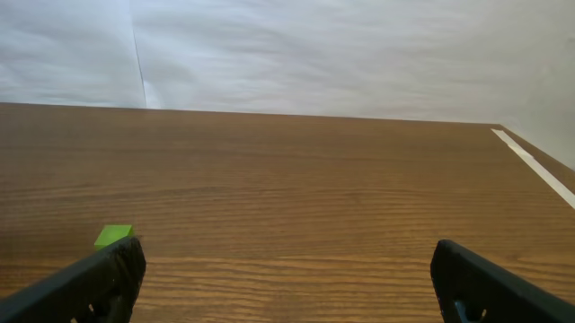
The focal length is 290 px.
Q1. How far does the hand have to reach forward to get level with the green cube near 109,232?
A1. 12.3 cm

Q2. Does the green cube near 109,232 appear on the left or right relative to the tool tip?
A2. Left

